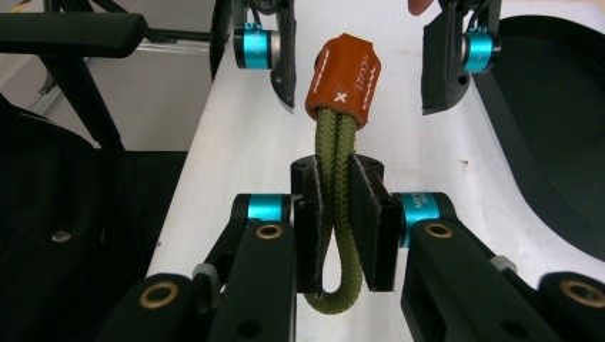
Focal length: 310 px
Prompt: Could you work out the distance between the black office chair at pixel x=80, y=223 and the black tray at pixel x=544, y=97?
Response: A string stretched from the black office chair at pixel x=80, y=223 to the black tray at pixel x=544, y=97 would measure 0.53m.

